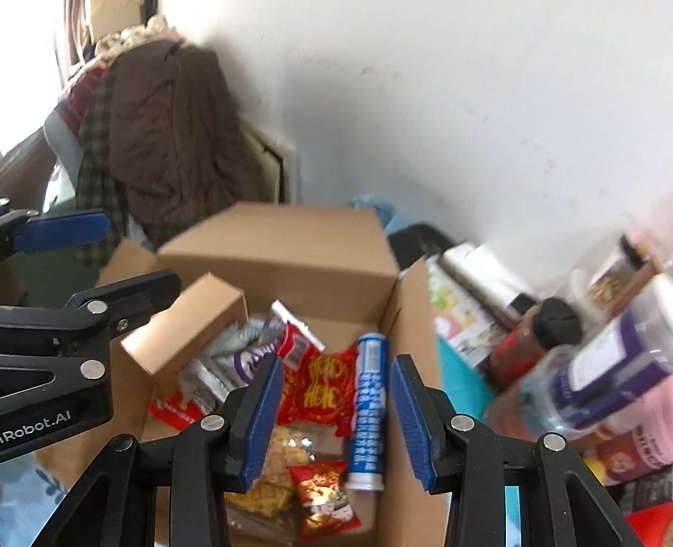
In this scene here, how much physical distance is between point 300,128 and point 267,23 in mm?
316

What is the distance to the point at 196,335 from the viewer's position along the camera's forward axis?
0.690 feet

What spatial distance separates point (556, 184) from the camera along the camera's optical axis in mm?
299

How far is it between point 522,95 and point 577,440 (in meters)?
0.380

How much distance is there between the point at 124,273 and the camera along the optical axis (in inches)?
9.26

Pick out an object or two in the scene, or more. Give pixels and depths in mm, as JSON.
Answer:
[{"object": "cardboard box", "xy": [282, 256], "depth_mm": 281}]

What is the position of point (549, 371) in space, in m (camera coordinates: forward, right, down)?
(0.200, 0.167, 0.076)

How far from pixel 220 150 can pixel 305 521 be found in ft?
2.558

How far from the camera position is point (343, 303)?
1.019 feet

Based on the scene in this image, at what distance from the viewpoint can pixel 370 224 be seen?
41.5cm

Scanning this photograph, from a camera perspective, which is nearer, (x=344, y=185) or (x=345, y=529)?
(x=345, y=529)

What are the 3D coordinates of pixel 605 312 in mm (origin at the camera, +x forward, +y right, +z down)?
(224, 261, 37)

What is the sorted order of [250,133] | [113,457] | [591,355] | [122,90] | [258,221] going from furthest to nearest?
[250,133] > [122,90] > [258,221] > [591,355] > [113,457]

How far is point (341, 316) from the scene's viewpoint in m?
0.329

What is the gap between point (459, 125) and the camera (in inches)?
14.99

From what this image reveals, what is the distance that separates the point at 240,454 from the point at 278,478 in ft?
0.615

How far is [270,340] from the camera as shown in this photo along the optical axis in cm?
26.1

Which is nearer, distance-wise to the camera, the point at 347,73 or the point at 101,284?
the point at 101,284
